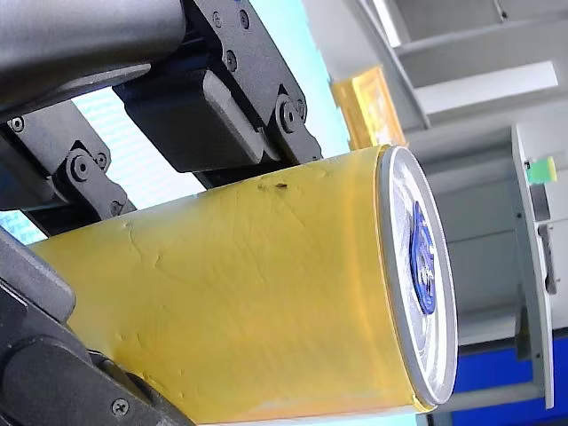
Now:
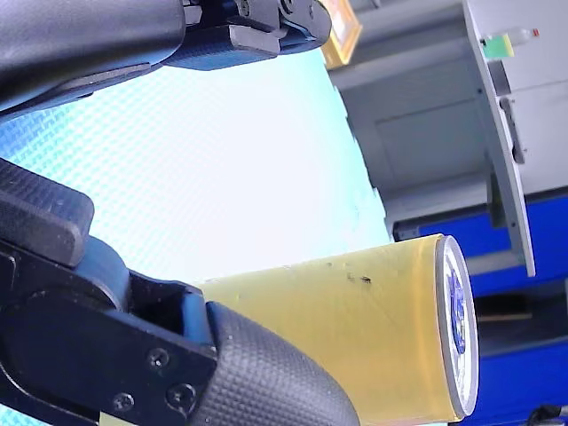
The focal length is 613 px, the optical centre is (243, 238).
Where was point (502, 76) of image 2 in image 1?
[543, 200]
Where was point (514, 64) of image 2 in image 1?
[556, 190]
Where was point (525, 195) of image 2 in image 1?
[554, 329]
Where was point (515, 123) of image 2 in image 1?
[551, 251]
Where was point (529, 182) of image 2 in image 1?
[558, 316]
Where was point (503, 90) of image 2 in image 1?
[543, 215]
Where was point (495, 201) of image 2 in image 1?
[523, 332]
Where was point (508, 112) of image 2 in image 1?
[546, 239]
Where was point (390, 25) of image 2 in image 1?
[437, 146]
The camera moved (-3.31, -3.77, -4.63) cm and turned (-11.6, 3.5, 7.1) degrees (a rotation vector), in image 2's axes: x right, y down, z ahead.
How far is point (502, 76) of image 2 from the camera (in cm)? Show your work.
Same point in image 1: (543, 200)
Lens distortion: too large to triangulate
Estimated depth ~ 152.1 cm
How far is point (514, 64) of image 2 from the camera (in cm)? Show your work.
Same point in image 1: (556, 190)
Lens distortion: too large to triangulate
Estimated depth ~ 212.6 cm
